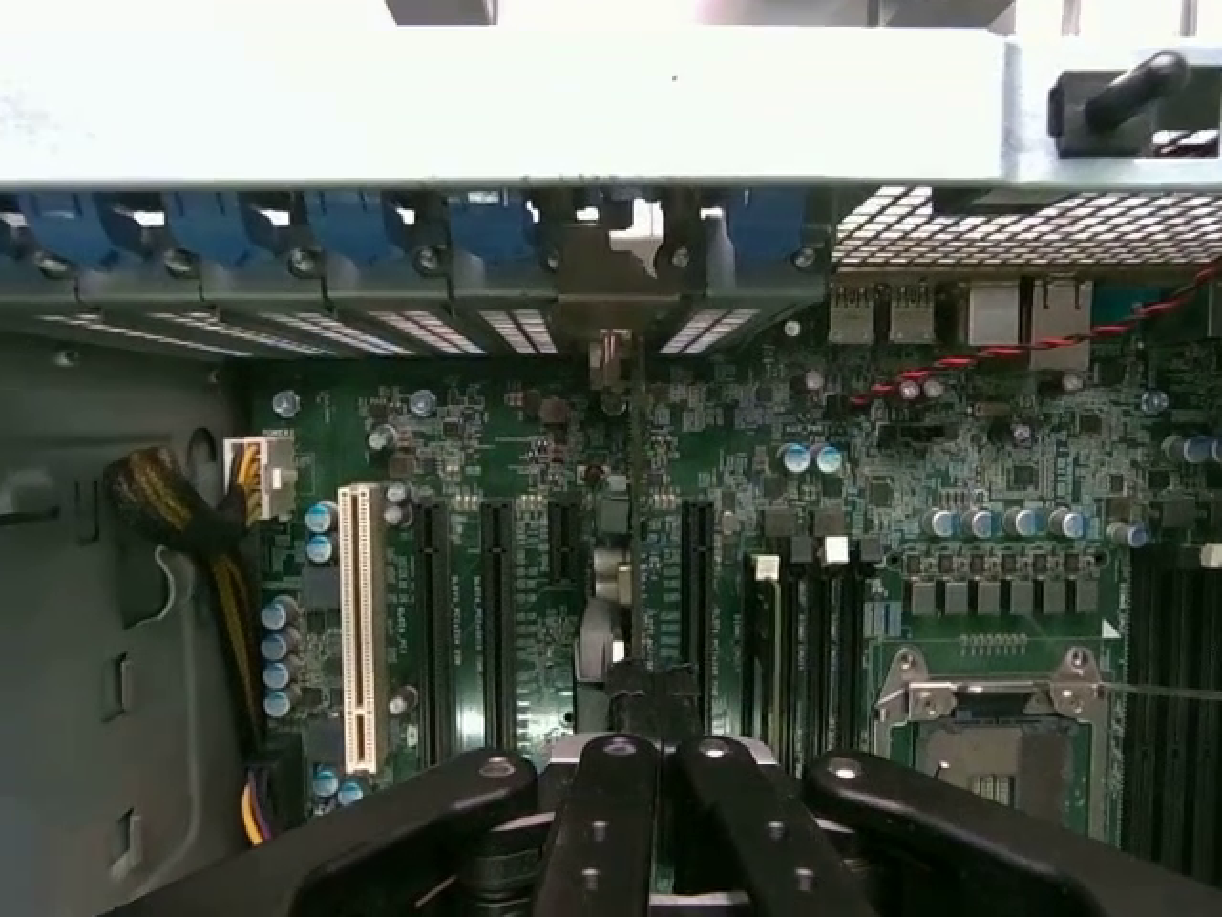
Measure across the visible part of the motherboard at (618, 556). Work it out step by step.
Physical size ≈ 27.0 cm
Endpoints: (262, 545), (1132, 574)
Size in pixels = √((1132 − 262)² + (574 − 545)²) = 870 px
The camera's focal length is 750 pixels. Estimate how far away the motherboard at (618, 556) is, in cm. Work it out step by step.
Depth = focal length × physical size / size in pixels = 750 × 27.0 / 870 = 23.3 cm
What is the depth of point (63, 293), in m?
0.119
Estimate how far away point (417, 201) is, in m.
0.113
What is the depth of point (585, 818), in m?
0.087
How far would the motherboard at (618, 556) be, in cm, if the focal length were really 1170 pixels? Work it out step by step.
Depth = focal length × physical size / size in pixels = 1170 × 27.0 / 870 = 36.3 cm
